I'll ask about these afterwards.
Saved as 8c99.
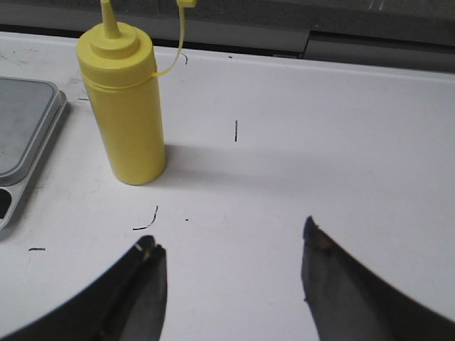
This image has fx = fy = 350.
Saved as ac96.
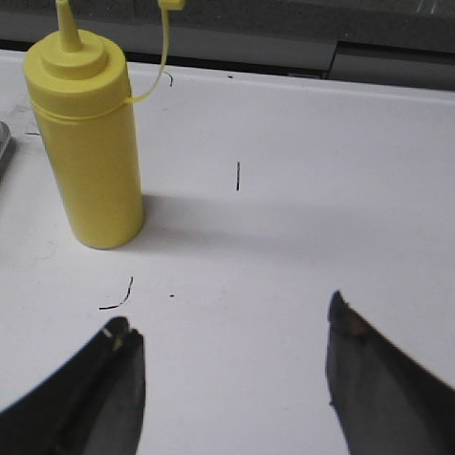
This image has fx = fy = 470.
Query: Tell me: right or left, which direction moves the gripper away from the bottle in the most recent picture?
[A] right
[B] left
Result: [A] right
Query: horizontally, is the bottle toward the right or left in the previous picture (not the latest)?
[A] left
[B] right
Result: [A] left
